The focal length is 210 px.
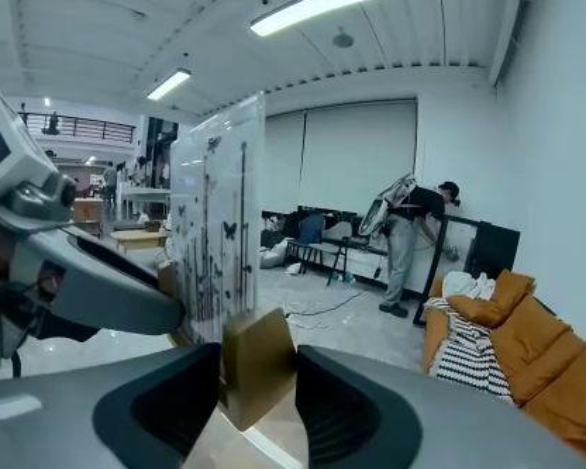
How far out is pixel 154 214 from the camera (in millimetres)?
4695

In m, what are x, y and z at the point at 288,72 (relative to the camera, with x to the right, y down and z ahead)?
(0.000, -2.321, 2.644)

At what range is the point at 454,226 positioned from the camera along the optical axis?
159.7cm

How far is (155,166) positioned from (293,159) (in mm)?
3720

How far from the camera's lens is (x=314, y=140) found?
3.242m

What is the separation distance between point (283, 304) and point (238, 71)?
10.421 feet

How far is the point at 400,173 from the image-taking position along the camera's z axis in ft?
8.557

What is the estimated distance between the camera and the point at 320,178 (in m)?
3.251

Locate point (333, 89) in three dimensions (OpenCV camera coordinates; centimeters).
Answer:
(62.8, -206.9, 274.0)

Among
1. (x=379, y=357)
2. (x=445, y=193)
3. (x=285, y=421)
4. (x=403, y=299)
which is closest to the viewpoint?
(x=285, y=421)

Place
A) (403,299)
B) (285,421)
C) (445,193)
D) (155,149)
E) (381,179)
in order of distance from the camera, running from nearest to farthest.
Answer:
1. (285,421)
2. (445,193)
3. (403,299)
4. (381,179)
5. (155,149)

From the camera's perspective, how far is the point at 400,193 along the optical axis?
6.666ft

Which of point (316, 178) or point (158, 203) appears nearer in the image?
point (316, 178)

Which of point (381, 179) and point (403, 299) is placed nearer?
point (403, 299)

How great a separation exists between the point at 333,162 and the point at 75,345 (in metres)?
3.497

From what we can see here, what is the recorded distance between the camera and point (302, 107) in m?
3.165

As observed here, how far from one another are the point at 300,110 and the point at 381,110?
1308 mm

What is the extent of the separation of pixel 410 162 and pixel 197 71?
126.10 inches

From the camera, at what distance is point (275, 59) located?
233.3cm

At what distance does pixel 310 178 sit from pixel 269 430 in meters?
3.209

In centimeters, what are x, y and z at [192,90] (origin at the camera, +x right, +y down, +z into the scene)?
(-168.0, -256.6, 305.2)

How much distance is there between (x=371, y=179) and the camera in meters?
2.833

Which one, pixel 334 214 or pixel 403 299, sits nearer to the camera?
pixel 403 299
